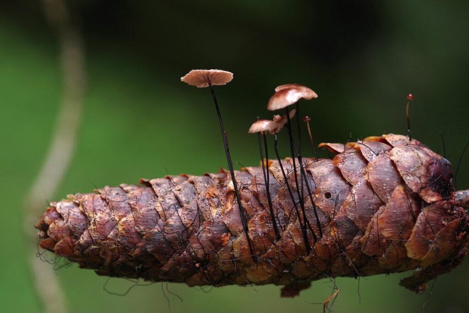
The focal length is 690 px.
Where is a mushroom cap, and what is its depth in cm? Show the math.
Location: (207, 77)
Opposite edges: (180, 78), (232, 76)
Size in pixels = sqrt((232 - 180)^2 + (78 - 76)^2) = 52 px
True size: about 1.2 cm
Distance from the camera = focal length * true size / size in pixels = 690 * 1.2 / 52 = 15.9 cm
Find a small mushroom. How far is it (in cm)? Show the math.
Location: (210, 82)
Opposite edges: (204, 69), (255, 260)
Size in pixels = sqrt((255 - 204)^2 + (260 - 69)^2) = 198 px
True size: about 4.6 cm
Distance from the camera = focal length * true size / size in pixels = 690 * 4.6 / 198 = 16.0 cm
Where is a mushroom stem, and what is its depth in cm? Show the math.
Location: (232, 171)
Opposite edges: (209, 80), (254, 260)
Size in pixels = sqrt((254 - 209)^2 + (260 - 80)^2) = 186 px
True size: about 4.2 cm
Distance from the camera = focal length * true size / size in pixels = 690 * 4.2 / 186 = 15.6 cm
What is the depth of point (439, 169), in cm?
14.8
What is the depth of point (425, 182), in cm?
14.7
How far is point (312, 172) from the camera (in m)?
0.15
